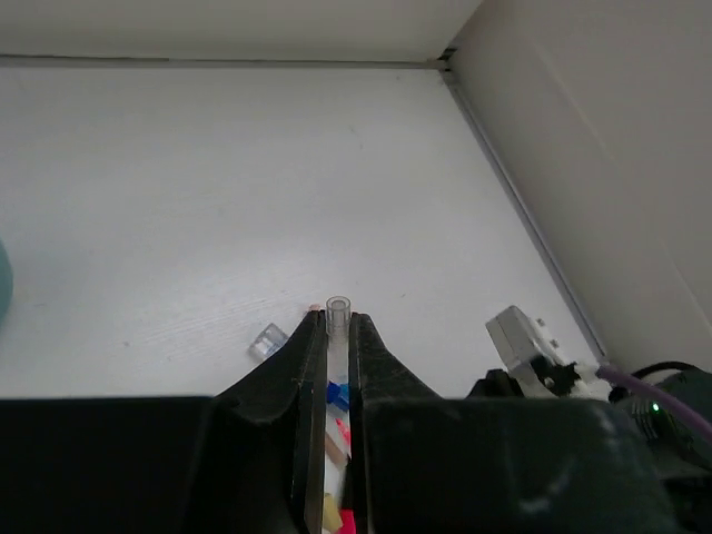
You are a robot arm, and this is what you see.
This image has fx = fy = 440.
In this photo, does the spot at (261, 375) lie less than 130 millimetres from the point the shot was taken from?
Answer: Yes.
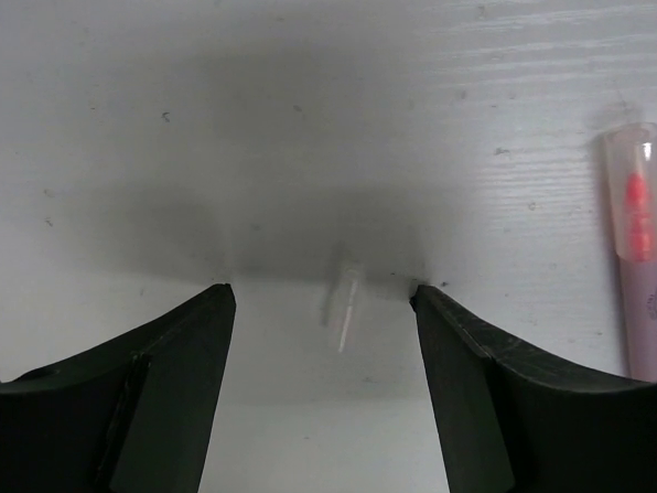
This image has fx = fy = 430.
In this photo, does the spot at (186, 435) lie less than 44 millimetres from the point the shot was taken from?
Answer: No.
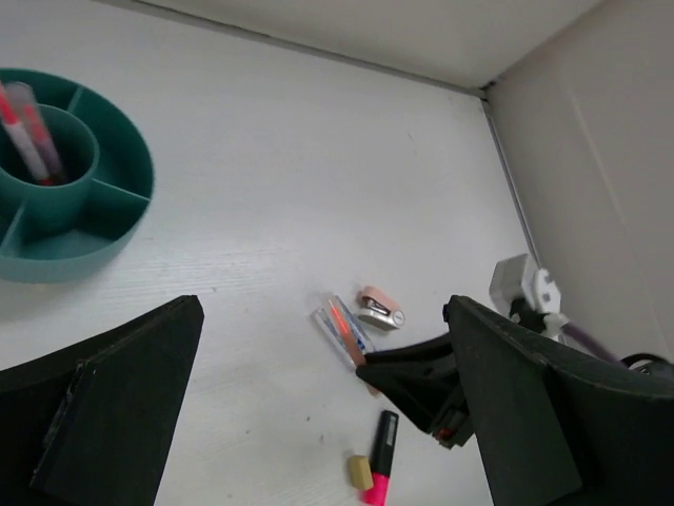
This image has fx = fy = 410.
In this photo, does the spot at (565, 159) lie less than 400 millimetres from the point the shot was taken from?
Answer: No.
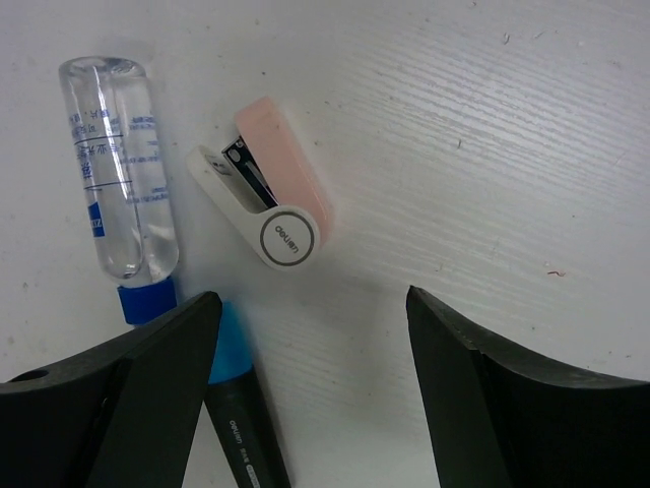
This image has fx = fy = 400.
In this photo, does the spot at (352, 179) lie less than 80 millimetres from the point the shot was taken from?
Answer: No.
